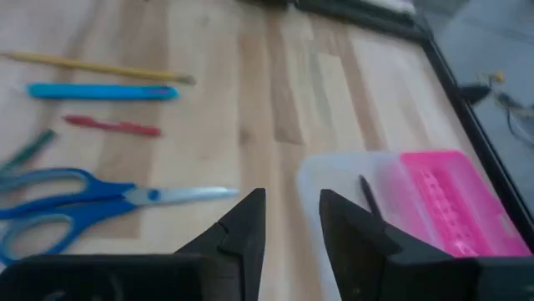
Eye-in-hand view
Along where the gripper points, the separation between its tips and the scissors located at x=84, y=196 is 4 in.
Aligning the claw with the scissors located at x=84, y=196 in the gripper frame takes 6 in left and 2 in down.
